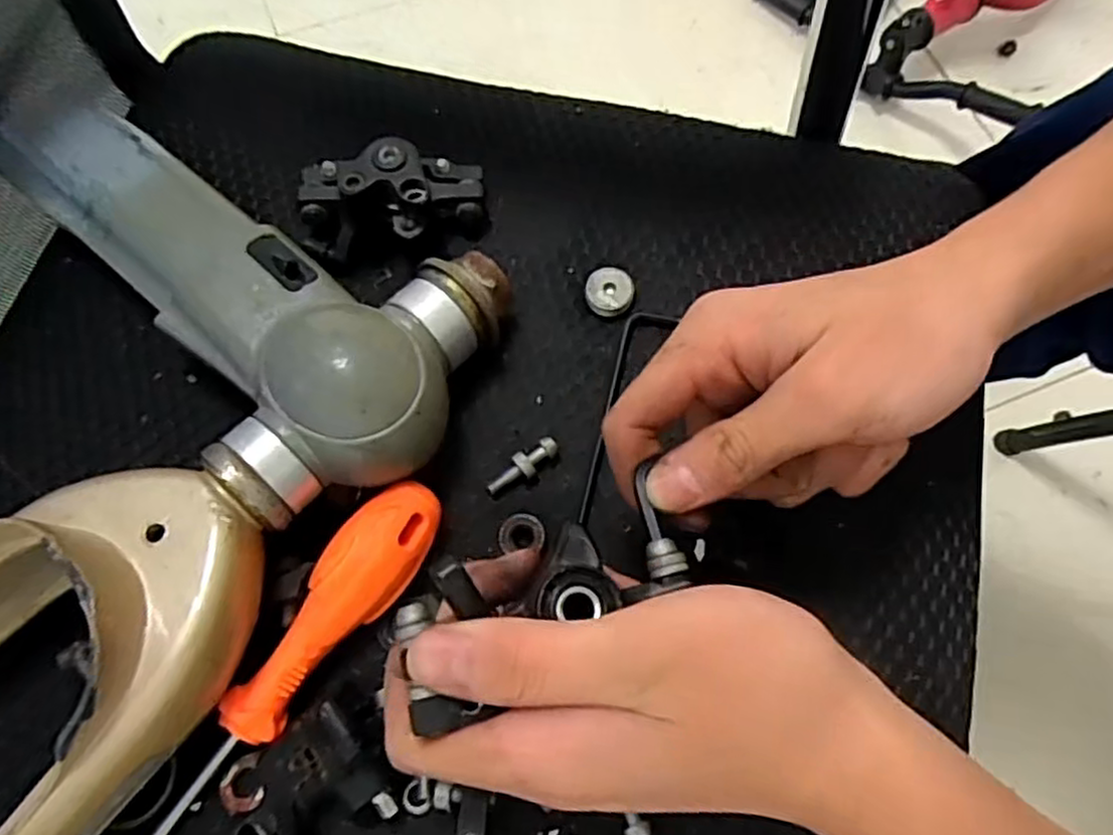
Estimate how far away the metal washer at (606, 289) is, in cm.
32.5
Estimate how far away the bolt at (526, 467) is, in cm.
30.0
